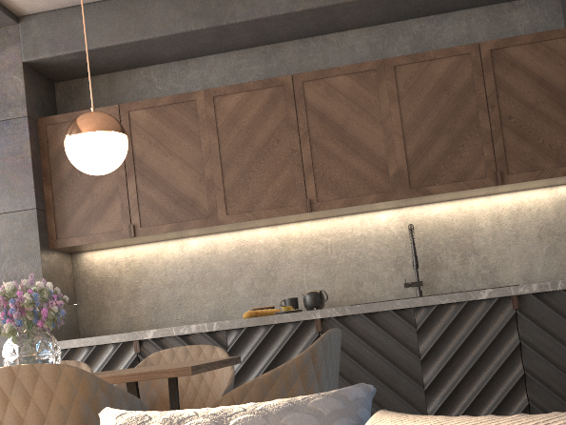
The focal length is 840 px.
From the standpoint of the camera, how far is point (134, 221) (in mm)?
5312

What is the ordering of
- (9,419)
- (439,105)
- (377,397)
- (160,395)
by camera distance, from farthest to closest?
(439,105), (377,397), (160,395), (9,419)

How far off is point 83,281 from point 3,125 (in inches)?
45.3

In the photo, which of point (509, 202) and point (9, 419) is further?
point (509, 202)

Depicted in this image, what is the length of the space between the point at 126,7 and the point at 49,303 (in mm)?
2766

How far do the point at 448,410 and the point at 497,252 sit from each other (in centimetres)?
113

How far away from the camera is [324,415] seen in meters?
1.39

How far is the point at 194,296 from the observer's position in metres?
5.55

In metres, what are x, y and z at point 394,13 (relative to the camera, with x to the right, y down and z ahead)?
(0.70, -1.24, 5.42)

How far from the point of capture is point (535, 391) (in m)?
4.61

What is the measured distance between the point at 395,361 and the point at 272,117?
5.49 ft

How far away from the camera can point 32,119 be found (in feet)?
17.8

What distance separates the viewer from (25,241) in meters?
5.26

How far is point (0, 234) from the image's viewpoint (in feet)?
17.4

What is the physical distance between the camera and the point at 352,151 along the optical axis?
5158 millimetres

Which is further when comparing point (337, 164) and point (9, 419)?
point (337, 164)

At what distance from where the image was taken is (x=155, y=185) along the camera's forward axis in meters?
5.32

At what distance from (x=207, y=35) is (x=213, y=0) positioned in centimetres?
23

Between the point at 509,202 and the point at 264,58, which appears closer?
the point at 509,202

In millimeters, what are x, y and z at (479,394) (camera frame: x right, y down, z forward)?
(1091, 1011, 4634)

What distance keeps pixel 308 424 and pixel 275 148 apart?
3.94m

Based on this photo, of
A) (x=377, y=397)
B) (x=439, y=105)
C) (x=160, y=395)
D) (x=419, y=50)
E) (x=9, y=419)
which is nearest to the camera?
(x=9, y=419)

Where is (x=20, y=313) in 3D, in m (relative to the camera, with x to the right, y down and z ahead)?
(-0.96, 0.37, 3.03)
